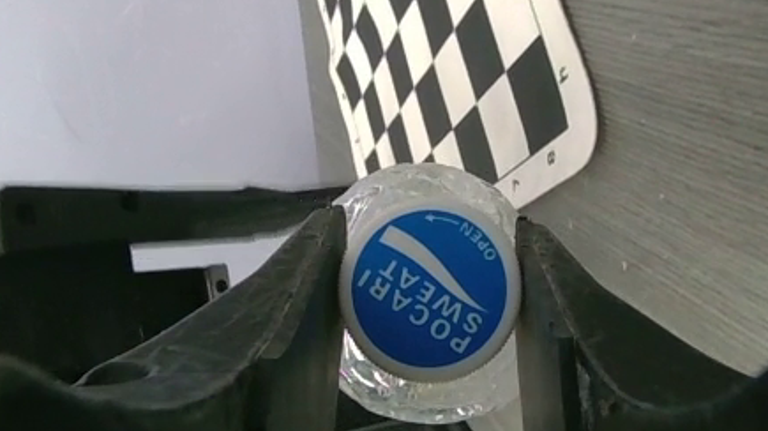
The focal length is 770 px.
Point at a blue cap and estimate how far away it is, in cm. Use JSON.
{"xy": [429, 276], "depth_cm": 12.2}
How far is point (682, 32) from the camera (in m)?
0.210
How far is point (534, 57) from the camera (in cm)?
29.0
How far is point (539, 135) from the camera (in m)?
0.296
